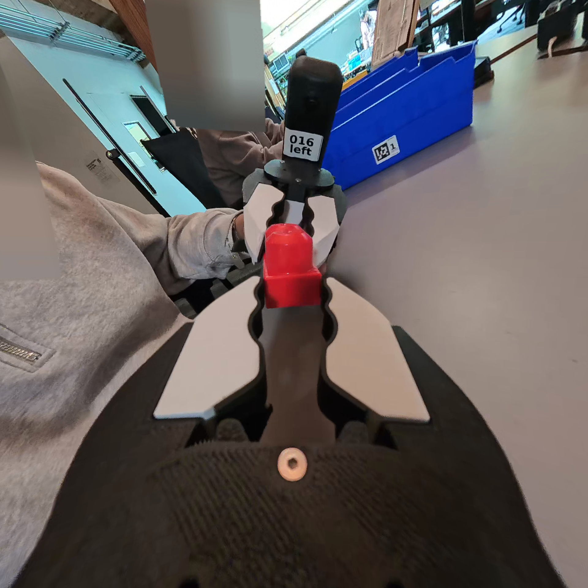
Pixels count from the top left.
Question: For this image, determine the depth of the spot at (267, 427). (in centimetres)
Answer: 19.2 centimetres

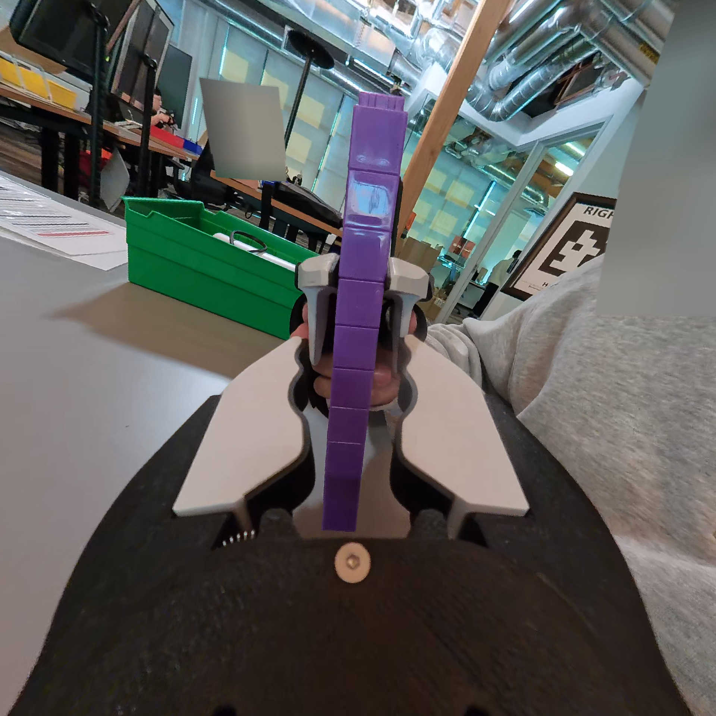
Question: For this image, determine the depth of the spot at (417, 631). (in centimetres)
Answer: 4.3 centimetres

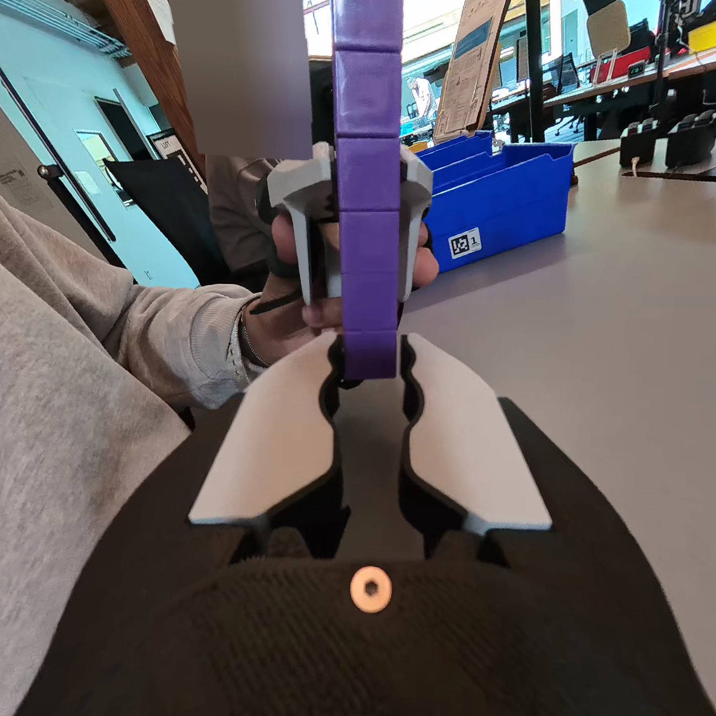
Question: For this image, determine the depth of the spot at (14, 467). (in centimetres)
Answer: 18.1 centimetres

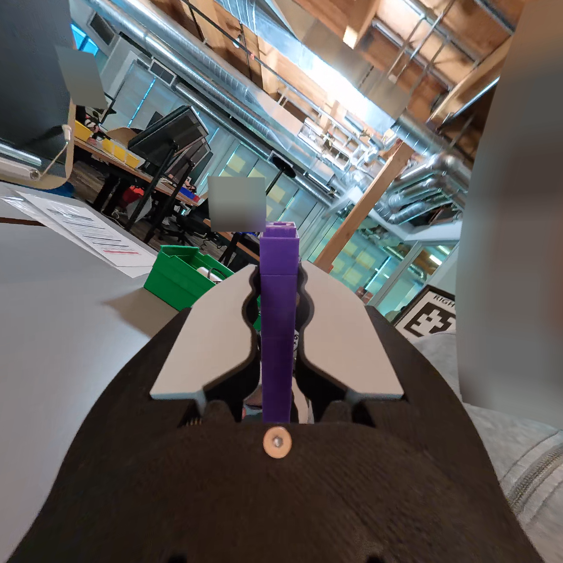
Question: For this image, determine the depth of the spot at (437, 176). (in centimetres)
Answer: 249.7 centimetres

